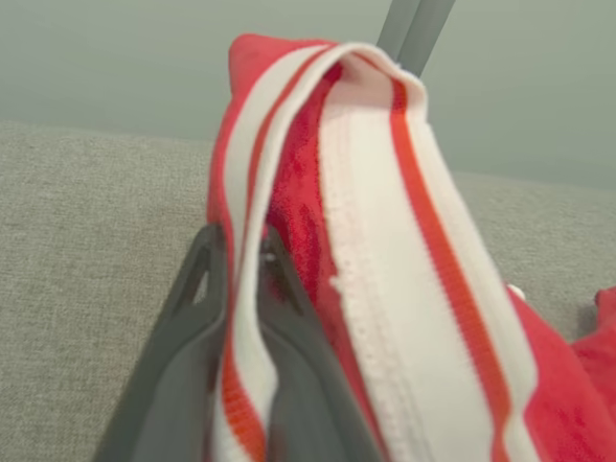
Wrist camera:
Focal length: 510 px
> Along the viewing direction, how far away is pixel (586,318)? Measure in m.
0.225m
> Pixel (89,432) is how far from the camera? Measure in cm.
13.7cm
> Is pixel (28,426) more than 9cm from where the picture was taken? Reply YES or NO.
YES
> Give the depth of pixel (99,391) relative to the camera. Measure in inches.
5.7in
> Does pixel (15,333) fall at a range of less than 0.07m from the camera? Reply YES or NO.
NO
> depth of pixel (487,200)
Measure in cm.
27.1cm
